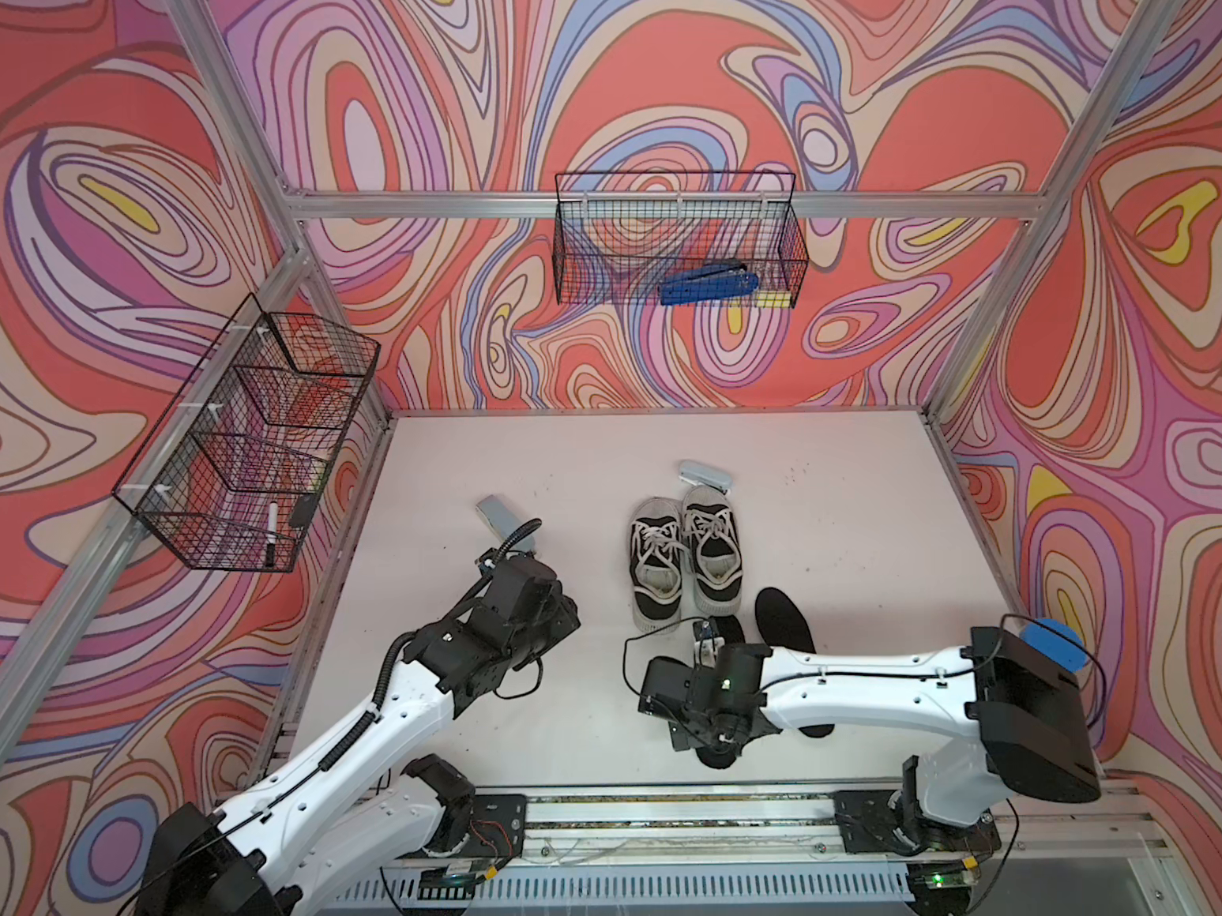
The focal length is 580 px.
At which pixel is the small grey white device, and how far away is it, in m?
(716, 478), 1.062 m
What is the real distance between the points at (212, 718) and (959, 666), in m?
0.896
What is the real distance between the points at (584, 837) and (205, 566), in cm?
61.8
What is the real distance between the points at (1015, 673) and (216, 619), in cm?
93.4
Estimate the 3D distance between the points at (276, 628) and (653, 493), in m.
0.664
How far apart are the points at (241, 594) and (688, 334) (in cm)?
85.9
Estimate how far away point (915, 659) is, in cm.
48.3
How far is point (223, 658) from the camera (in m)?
0.795
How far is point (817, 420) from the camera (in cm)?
125.5
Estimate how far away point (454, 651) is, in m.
0.555
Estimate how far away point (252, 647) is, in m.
0.856
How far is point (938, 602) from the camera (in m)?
0.982
